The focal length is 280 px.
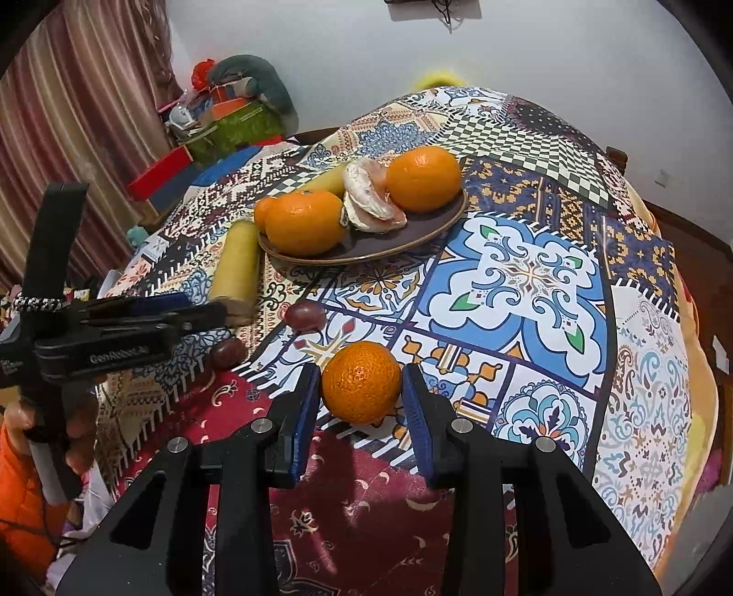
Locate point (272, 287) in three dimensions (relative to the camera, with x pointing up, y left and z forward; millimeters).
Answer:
(14, 70, 225)

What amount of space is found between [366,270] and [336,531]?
17.0 cm

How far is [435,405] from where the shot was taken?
0.09m

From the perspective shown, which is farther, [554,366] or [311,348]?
[311,348]

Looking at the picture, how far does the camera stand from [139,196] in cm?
80.7

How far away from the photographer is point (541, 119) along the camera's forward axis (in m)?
0.36

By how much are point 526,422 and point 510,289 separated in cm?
8.3

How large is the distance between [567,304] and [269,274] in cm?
23.0

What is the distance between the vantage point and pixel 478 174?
10.18 inches

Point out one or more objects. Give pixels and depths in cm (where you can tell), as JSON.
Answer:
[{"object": "small orange", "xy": [361, 382], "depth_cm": 10.8}, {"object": "plate", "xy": [412, 236]}]

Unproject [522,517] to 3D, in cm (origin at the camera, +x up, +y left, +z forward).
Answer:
(-5.7, -4.3, 4.9)

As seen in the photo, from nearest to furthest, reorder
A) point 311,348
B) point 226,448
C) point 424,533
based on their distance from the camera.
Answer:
point 226,448
point 424,533
point 311,348

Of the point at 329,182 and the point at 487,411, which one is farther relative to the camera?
the point at 329,182

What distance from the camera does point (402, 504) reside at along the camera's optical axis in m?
0.10

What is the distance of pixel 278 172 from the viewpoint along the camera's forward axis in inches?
14.49

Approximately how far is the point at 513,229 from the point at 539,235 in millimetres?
23

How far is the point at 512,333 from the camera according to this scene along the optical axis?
14.3 cm

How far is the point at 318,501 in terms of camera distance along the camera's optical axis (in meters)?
0.11
